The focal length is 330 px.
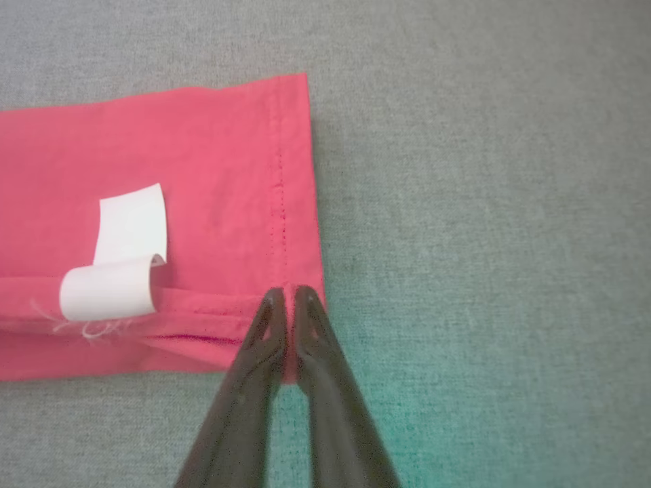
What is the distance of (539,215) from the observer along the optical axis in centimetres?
15.4

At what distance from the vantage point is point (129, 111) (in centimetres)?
14.3

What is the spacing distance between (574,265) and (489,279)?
3.7 centimetres

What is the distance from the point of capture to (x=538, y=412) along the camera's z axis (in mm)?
125

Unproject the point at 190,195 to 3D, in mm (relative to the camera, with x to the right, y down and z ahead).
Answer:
(-52, -19, 124)

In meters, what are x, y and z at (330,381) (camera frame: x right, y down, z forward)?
(0.001, 0.028, 0.066)

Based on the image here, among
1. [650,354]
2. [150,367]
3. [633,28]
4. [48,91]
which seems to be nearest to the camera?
[150,367]

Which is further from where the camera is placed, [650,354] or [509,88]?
[509,88]

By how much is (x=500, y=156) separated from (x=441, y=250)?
0.185 ft

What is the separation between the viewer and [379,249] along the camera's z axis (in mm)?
142

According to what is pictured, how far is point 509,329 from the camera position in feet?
0.44

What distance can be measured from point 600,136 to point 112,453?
25.4 cm

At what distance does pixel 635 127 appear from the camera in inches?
7.08

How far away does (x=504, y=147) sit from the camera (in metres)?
0.17

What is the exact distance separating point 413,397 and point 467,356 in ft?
0.09

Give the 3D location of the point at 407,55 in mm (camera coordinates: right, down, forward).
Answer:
(42, -98, 187)

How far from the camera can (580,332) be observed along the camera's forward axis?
137 mm

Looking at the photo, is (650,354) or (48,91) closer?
(650,354)

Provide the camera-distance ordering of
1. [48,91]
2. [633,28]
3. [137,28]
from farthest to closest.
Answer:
[633,28]
[137,28]
[48,91]

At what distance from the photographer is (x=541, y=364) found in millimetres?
131

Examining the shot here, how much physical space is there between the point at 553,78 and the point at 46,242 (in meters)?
0.25

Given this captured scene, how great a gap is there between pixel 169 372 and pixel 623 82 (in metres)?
0.27

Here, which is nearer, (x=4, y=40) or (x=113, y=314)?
(x=113, y=314)
